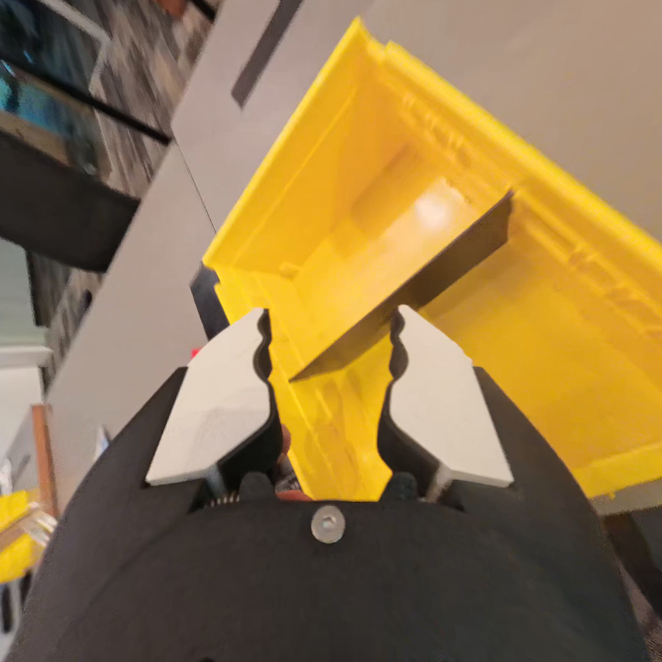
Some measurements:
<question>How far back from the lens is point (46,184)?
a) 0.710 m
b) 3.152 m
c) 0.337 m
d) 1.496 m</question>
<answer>a) 0.710 m</answer>
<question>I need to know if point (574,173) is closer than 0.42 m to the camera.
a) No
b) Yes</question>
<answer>b) Yes</answer>
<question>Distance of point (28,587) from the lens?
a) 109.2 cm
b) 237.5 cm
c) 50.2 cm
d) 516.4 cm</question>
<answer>a) 109.2 cm</answer>
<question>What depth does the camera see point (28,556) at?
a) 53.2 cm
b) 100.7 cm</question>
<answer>b) 100.7 cm</answer>
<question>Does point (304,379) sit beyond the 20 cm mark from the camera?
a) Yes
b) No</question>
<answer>a) Yes</answer>
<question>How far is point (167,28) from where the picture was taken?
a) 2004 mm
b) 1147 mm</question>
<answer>a) 2004 mm</answer>
